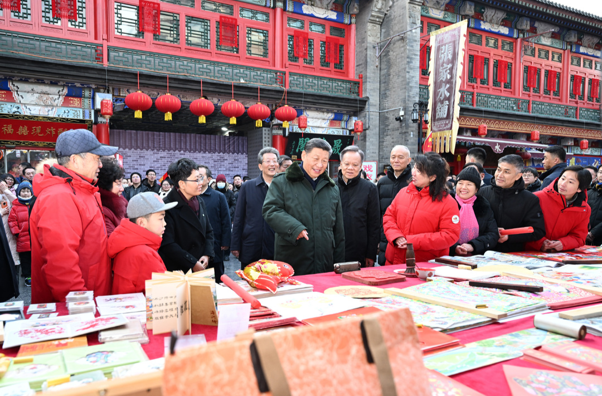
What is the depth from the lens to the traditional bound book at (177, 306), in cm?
142.8
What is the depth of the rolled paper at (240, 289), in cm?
157.4
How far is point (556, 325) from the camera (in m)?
1.426
